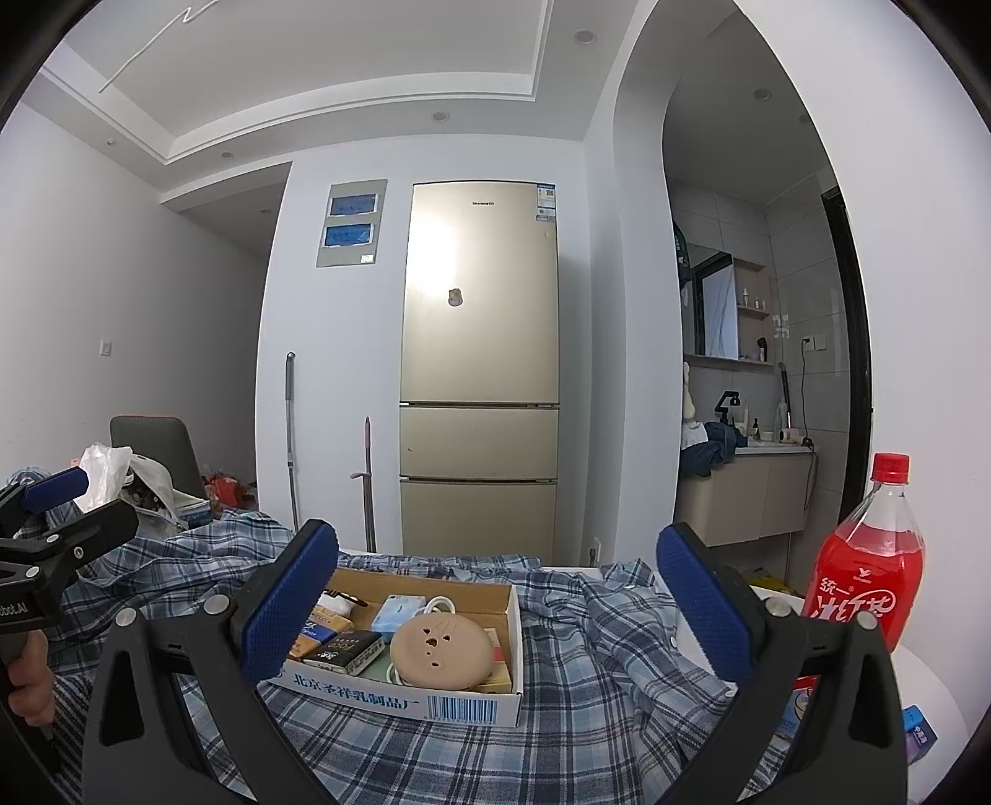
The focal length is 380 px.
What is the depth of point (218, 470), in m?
2.78
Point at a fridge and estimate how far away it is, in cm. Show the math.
Location: (480, 325)
Opposite edges: (401, 370), (558, 373)
Span in pixels = √((558 - 401)² + (373 - 370)²) = 157 px
True span ≈ 51.8 cm
Depth = focal length · true span / span in pixels = 380 · 51.8 / 157 = 125.4 cm
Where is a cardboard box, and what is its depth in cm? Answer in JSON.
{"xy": [490, 605], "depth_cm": 39.1}
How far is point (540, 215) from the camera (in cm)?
122.5
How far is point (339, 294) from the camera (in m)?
1.72
